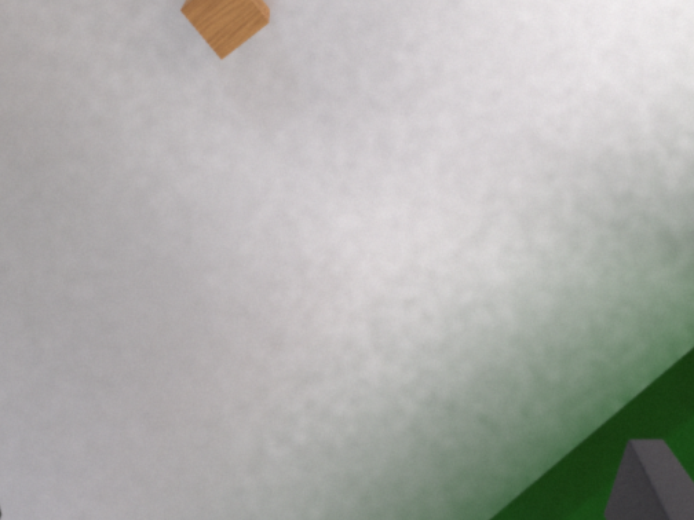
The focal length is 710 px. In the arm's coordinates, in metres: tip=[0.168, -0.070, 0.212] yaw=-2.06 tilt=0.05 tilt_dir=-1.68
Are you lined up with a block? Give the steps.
Block: at (226, 10)
Spot straight below the gripper: (289, 37)
Offset right in the image: about -0.031 m
Offset up in the image: about 0.021 m
Image right, in the arm's axes = (cos(yaw), sin(yaw)) = (cos(-2.06), sin(-2.06)) = (-0.470, -0.883)
Image up, in the arm's axes = (-sin(yaw), cos(yaw)) = (0.883, -0.470)
Move = offset right * image right + offset up * image up = -0.031 * (-0.470, -0.883) + 0.021 * (0.883, -0.470) = (0.033, 0.018) m
New position = tip + move = (0.168, -0.070) + (0.033, 0.018) = (0.201, -0.052) m
Distance to move = sqrt(0.033^2 + 0.018^2) = 0.038 m
Lined up (within 0.02 m)? 0.038 >= 0.02, so no
